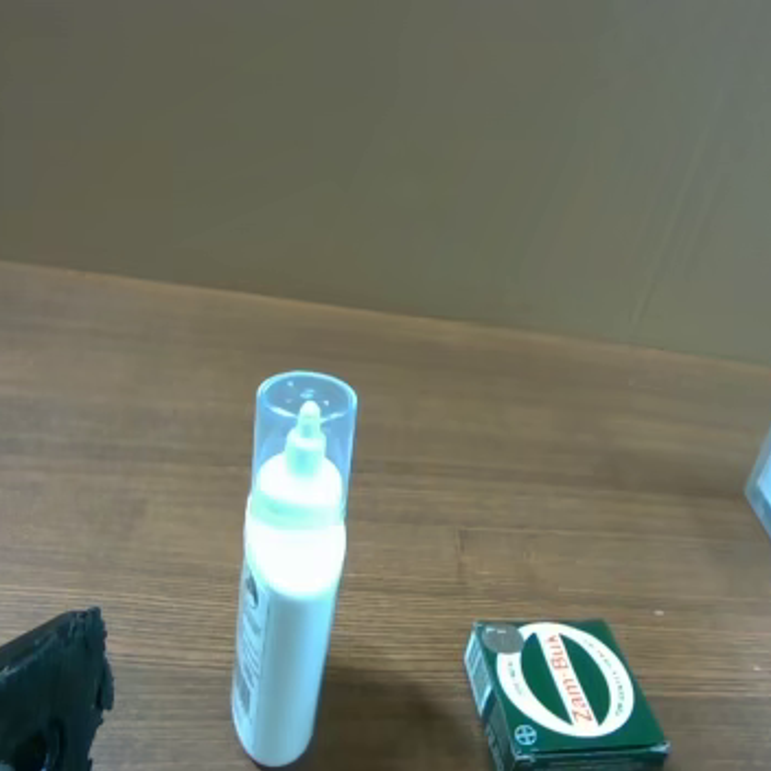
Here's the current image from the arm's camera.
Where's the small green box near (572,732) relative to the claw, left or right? right
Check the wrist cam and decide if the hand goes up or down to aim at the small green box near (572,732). down
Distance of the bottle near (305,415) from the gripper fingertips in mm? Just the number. 110
